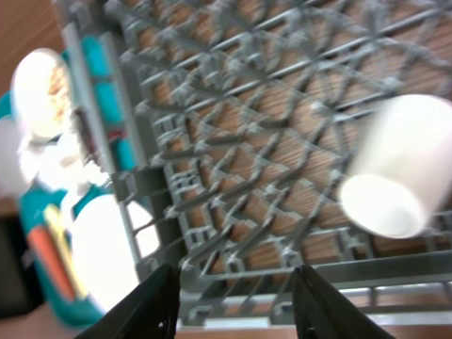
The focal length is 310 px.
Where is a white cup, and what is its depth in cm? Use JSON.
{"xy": [420, 140], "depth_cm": 19.4}
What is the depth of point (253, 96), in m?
0.33
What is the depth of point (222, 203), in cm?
35.8
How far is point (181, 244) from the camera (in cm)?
37.4
